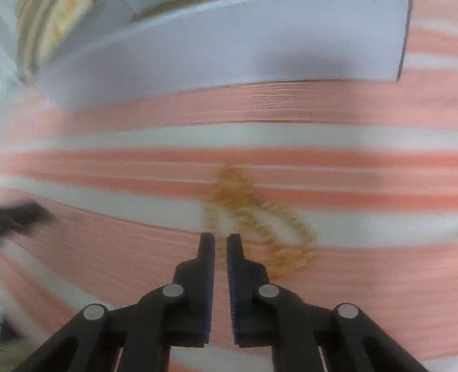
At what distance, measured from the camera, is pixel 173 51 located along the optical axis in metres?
0.226

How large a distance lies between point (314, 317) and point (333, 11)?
202 mm

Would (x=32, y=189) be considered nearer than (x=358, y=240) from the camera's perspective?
No

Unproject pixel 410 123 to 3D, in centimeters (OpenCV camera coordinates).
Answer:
(15.4, -5.0, 17.1)

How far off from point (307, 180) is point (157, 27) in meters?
0.189

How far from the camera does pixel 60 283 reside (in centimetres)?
21.7

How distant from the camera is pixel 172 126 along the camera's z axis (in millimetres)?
255

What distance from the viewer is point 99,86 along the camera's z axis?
0.949 feet

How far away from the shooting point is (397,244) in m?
0.143

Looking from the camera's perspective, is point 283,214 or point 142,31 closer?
point 283,214

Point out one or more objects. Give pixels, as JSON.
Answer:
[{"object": "golden bead necklace", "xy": [256, 217]}]

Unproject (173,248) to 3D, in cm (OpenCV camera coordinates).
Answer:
(-4.4, 5.0, 19.7)

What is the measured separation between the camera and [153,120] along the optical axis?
0.270 metres

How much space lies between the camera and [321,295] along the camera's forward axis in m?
0.148

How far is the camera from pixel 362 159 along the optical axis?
0.577 ft

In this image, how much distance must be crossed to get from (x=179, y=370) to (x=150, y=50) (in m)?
0.288

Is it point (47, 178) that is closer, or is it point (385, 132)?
point (385, 132)

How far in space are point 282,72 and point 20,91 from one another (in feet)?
2.859
